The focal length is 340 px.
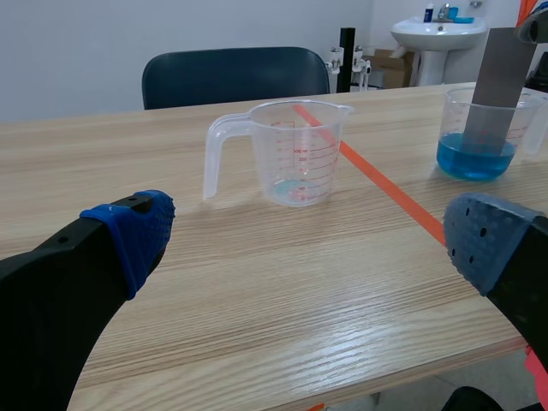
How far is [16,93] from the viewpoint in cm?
167.8

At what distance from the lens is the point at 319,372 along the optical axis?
188 millimetres

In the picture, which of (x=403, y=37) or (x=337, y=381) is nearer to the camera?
(x=337, y=381)

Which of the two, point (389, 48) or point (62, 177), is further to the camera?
point (389, 48)

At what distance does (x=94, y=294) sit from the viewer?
0.079 meters

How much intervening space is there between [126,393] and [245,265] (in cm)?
11.5

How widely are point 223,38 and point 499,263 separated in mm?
2225

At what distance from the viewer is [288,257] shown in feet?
0.889

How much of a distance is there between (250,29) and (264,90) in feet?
5.029

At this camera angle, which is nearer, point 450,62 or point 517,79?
point 517,79

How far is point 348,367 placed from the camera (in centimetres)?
18.9

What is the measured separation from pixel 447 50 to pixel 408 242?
2.428m

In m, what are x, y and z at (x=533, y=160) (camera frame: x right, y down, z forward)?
(0.323, -0.064, 0.419)

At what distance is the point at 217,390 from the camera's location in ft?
0.588

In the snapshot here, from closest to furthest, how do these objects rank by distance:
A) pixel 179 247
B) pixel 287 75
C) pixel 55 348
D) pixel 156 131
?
pixel 55 348 < pixel 179 247 < pixel 156 131 < pixel 287 75

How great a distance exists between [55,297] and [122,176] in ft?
1.199

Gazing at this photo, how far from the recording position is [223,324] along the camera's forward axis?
8.48 inches

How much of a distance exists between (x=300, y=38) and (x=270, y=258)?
7.600 ft

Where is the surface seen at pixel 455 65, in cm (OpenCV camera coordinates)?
(126.7, -103.5, 235.9)

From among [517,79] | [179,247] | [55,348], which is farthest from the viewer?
[517,79]

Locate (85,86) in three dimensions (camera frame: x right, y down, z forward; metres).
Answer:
(-1.027, -0.673, 1.785)

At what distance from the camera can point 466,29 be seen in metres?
2.164

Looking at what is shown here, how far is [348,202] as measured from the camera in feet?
1.114
